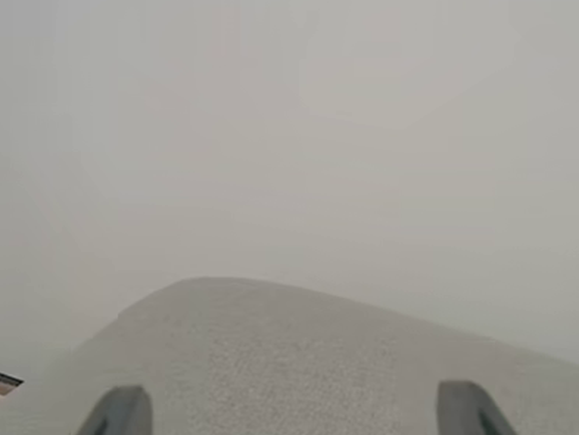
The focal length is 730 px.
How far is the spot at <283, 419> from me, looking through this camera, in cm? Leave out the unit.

37.9

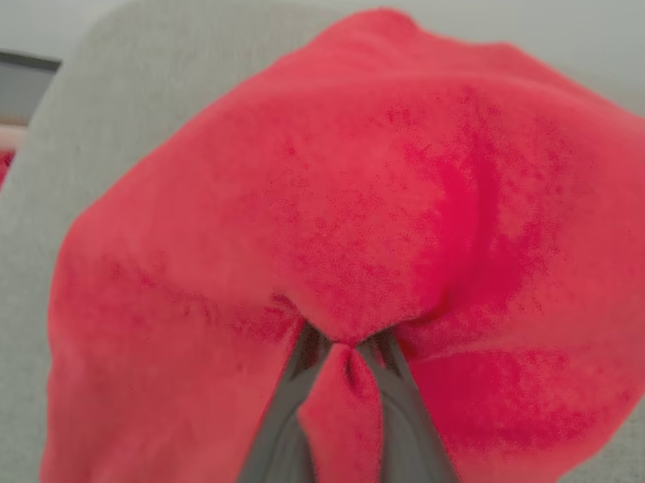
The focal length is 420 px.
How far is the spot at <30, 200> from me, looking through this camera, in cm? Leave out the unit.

24.0

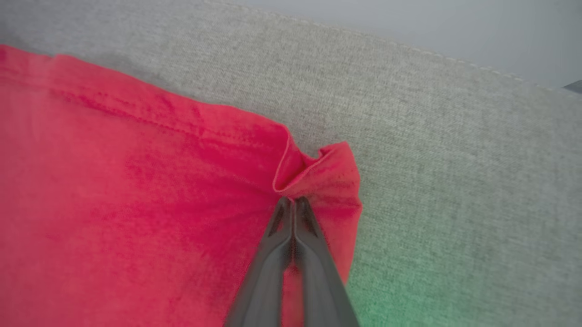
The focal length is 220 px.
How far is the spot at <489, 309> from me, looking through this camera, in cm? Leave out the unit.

9.8

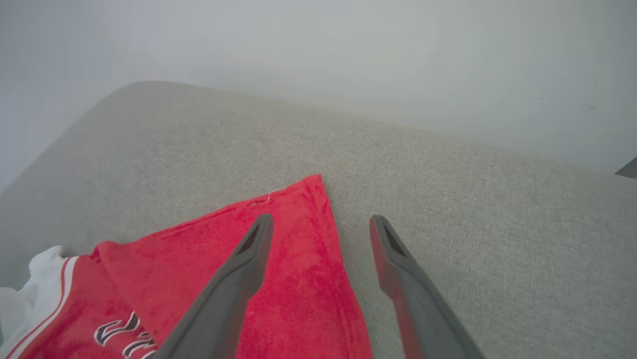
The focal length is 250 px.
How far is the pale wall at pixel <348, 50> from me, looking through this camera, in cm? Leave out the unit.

40.9

